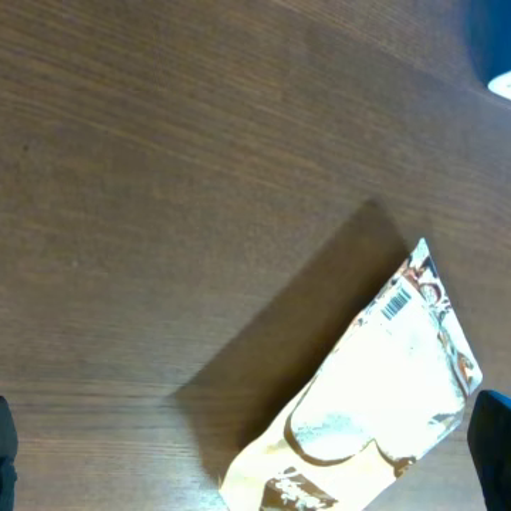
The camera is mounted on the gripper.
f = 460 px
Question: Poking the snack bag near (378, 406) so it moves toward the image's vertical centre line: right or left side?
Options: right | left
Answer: right

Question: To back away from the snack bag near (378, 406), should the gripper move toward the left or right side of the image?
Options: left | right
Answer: left

